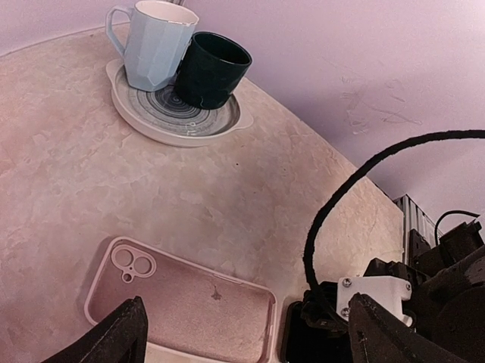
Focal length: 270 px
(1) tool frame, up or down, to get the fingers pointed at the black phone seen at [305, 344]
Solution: To aim directly at the black phone seen at [305, 344], the end effector must shift, in its own frame, down.
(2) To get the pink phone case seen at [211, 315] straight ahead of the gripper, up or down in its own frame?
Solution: The gripper should go down.
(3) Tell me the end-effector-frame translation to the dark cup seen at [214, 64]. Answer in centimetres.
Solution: Using the gripper's own axes, the move from the fingertips to the dark cup seen at [214, 64] is 3.4 centimetres to the left, 8.2 centimetres up and 27.4 centimetres forward.
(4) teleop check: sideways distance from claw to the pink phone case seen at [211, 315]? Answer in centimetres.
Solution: 2.9 centimetres to the left, approximately.
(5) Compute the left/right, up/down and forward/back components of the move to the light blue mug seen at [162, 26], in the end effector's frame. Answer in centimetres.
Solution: Move the gripper 8.9 centimetres to the left, 13.1 centimetres up and 24.1 centimetres forward.
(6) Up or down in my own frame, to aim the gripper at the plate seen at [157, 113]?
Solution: In the end effector's frame, the vertical direction toward the plate seen at [157, 113] is up.
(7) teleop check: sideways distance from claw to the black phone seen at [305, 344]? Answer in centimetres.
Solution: 6.2 centimetres to the right, approximately.
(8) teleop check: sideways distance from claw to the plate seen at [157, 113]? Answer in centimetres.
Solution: 10.9 centimetres to the left, approximately.
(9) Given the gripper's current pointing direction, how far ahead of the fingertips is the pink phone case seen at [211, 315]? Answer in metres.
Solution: Around 0.080 metres forward.
